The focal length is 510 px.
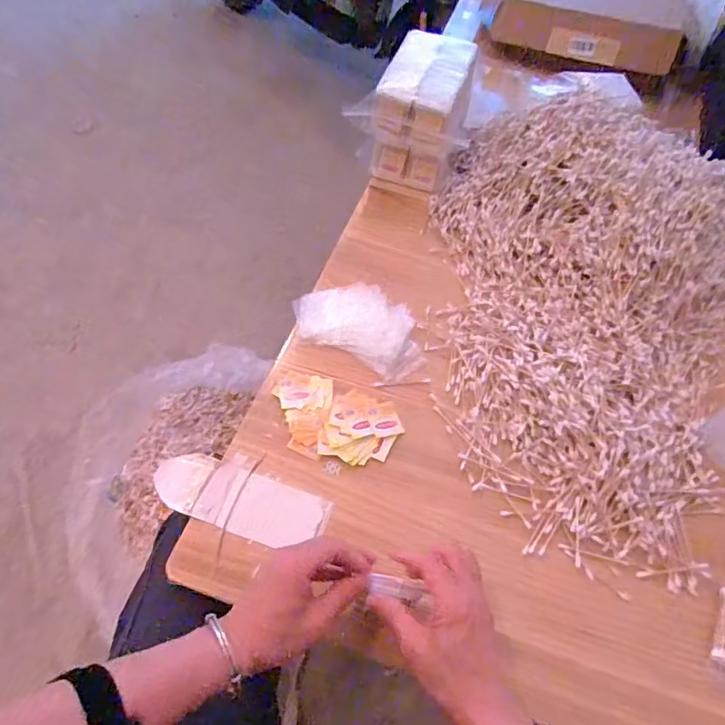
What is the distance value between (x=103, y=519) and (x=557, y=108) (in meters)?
1.047

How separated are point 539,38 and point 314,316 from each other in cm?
83.9

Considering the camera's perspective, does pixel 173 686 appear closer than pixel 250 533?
Yes

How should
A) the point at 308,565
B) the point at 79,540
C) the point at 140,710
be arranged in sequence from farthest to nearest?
the point at 79,540 > the point at 308,565 > the point at 140,710

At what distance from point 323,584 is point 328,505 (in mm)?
133

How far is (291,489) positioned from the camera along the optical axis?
1.773ft

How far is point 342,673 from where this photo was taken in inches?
14.41

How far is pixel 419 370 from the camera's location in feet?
2.050

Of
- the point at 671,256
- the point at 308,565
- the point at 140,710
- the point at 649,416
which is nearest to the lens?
the point at 140,710

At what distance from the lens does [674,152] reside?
718mm

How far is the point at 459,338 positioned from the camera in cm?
64.3

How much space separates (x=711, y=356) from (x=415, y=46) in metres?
0.606

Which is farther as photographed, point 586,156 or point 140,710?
point 586,156

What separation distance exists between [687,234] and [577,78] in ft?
1.623

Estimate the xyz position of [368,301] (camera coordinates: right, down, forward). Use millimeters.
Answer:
(8, -79, 654)

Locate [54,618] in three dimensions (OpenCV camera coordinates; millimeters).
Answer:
(-554, 461, 913)

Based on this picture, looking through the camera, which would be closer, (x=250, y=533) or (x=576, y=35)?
(x=250, y=533)

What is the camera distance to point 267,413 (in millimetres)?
583

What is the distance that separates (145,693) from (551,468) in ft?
1.389

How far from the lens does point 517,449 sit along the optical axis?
1.868 feet

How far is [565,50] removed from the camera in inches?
40.13

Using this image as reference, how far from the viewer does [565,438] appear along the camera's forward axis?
1.812ft

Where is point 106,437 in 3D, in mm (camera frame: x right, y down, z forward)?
(-468, 137, 928)
